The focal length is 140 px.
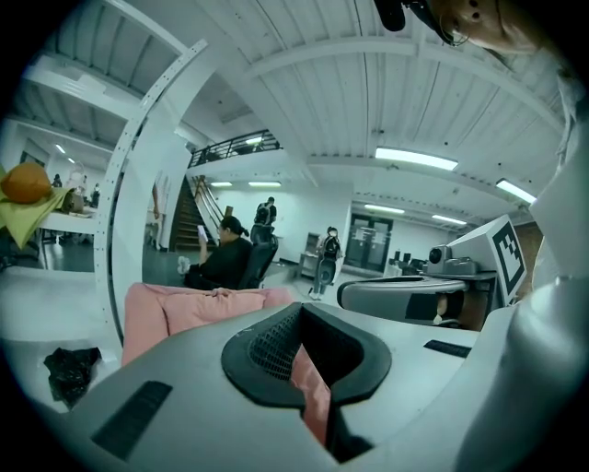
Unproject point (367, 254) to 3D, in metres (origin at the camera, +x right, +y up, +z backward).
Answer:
(2.274, -0.713, -4.324)

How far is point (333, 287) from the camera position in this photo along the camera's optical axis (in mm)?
3371

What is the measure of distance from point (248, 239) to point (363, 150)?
7.786ft

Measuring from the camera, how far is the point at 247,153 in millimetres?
3244

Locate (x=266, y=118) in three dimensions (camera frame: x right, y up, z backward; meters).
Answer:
(-0.451, 1.573, -1.548)

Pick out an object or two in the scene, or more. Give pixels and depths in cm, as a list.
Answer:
- pink armchair [198,309]: 36.4 cm

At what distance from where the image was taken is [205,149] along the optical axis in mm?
3922

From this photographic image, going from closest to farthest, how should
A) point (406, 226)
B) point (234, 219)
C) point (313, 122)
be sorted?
point (234, 219), point (313, 122), point (406, 226)

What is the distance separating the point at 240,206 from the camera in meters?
4.321

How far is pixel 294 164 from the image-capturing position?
305.1 cm

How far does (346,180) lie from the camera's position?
3379mm

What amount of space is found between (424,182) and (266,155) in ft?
11.925

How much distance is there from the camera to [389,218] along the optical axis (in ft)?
13.510

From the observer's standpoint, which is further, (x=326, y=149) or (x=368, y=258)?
(x=368, y=258)

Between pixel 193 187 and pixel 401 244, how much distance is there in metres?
7.160

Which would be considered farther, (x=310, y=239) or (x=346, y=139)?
(x=310, y=239)

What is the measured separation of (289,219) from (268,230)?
2681 millimetres

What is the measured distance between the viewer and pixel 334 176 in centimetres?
333.8
